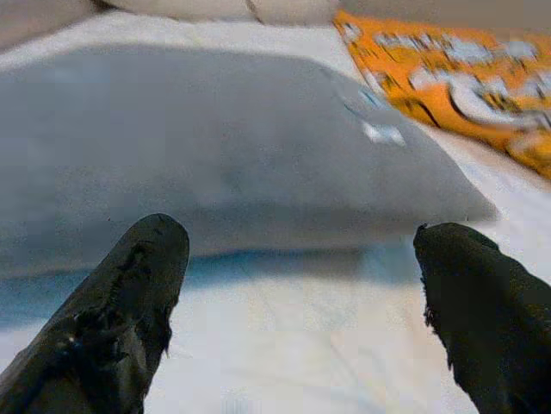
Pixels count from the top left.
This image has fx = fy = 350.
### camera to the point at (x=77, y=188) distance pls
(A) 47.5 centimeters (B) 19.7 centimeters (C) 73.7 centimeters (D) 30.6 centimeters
(B) 19.7 centimeters

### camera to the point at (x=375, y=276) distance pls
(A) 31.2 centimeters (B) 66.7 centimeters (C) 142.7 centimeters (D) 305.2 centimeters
(A) 31.2 centimeters

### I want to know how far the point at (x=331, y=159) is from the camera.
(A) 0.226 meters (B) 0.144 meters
(A) 0.226 meters

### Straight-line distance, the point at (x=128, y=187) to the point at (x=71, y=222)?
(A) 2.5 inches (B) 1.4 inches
(B) 1.4 inches

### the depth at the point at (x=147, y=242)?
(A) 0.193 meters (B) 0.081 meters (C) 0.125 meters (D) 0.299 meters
(B) 0.081 meters

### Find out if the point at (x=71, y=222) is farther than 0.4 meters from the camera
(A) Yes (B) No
(B) No

